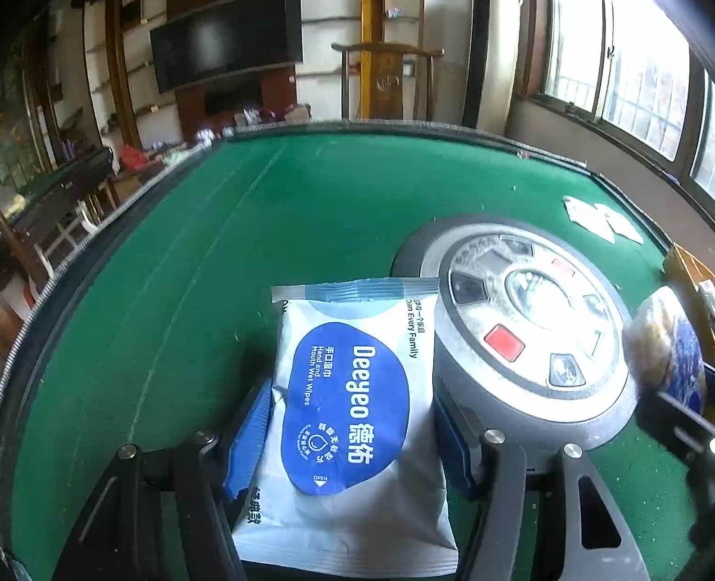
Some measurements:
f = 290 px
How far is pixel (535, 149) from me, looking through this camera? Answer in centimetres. 48.3 centimeters
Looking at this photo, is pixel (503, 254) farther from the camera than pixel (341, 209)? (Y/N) N
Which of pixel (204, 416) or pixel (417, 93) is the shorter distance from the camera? pixel (204, 416)
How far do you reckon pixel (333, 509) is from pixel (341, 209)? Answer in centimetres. 24.3 centimeters
